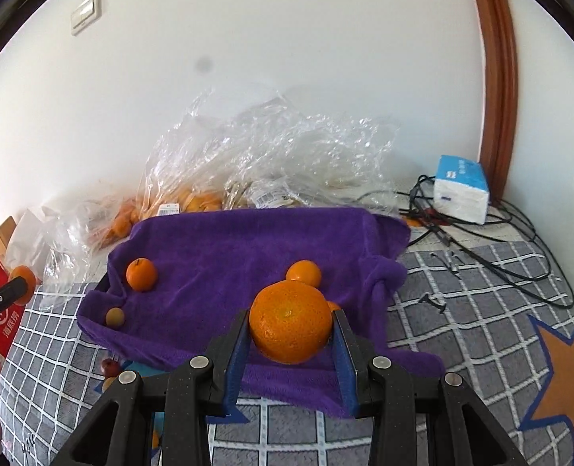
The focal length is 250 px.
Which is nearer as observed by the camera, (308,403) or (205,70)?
(308,403)

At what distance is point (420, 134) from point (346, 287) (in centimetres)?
34.7

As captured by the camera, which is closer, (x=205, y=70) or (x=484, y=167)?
(x=205, y=70)

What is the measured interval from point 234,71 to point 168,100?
0.131m

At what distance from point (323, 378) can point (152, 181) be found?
0.416 metres

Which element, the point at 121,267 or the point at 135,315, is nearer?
the point at 135,315

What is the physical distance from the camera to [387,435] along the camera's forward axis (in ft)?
0.135

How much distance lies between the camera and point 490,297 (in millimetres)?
188

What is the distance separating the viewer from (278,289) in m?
0.110

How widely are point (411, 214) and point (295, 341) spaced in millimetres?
302

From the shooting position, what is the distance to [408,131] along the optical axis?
388 millimetres

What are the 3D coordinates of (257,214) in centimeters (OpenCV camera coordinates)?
(-3.8, -2.4, 31.2)

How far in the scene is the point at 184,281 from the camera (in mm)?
269

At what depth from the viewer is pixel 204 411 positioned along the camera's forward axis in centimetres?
5.7

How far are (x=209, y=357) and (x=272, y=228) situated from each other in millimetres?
238

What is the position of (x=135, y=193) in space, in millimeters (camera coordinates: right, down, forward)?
(-332, -94, 463)

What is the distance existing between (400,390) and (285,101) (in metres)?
0.406

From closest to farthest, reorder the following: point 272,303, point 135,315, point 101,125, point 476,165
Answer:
1. point 272,303
2. point 135,315
3. point 476,165
4. point 101,125

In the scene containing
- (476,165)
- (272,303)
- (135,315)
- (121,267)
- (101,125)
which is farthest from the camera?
(101,125)

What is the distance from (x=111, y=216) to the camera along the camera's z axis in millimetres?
358

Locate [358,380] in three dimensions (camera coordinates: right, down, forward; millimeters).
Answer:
(23, 47, 66)

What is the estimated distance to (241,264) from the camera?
27.8 cm

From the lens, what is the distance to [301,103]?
37.3 cm
